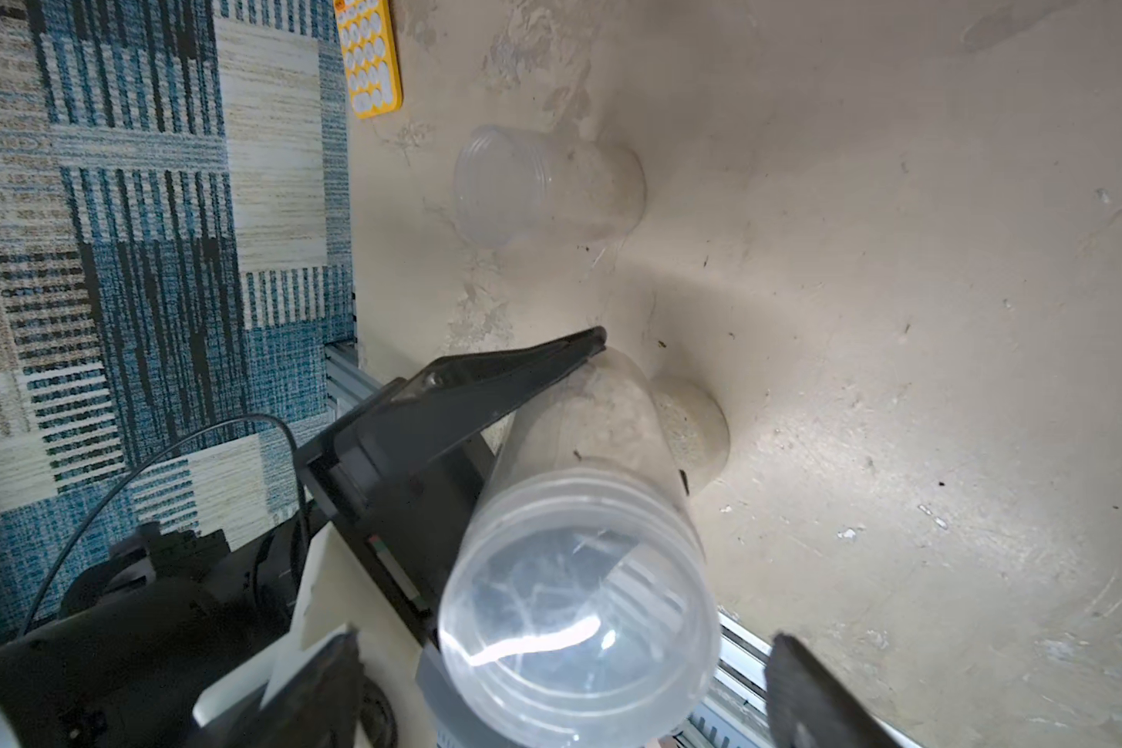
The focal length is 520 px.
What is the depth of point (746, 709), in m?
0.42
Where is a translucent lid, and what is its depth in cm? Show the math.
Location: (581, 608)
Endpoints: (443, 654), (704, 578)
Apparent span = sqrt((704 - 443)^2 + (654 - 578)^2) = 272 px
Actual span ≈ 5.0 cm
Distance from the camera = focal length * actual span / apparent span = 520 * 5.0 / 272 = 9.6 cm
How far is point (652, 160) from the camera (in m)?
0.36
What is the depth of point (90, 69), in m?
0.48
